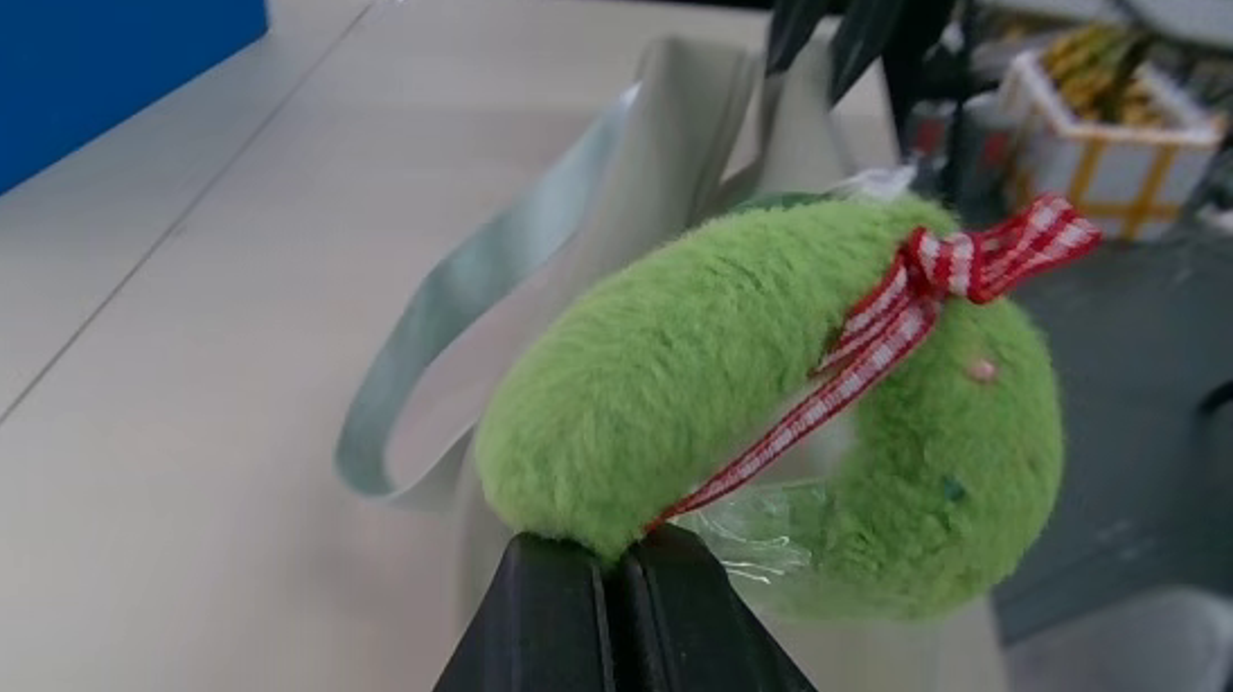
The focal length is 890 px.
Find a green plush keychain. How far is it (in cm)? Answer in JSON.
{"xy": [618, 429], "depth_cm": 8.0}
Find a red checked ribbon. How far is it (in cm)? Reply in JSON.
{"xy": [974, 267], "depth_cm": 8.0}
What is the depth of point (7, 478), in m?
0.332
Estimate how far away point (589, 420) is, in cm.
8.0
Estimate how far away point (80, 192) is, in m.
0.482
